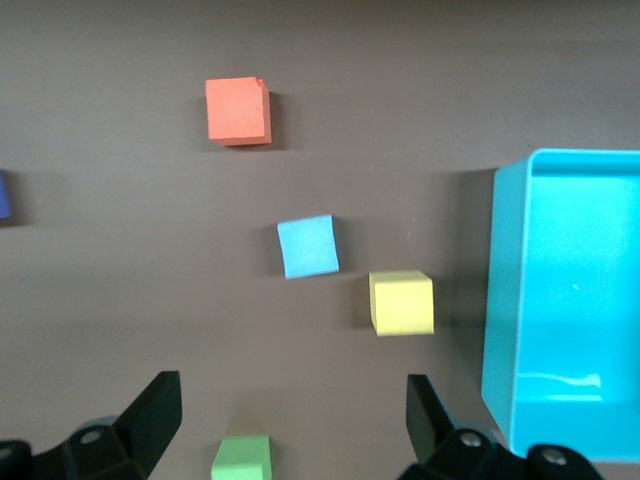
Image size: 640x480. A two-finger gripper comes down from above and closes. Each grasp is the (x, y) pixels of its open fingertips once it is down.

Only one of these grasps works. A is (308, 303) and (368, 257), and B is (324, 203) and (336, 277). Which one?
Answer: B

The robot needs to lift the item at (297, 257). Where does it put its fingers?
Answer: [[276, 249], [343, 239]]

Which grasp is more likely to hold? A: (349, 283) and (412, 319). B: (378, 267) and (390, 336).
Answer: B

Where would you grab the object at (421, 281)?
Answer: [[363, 303], [434, 299]]

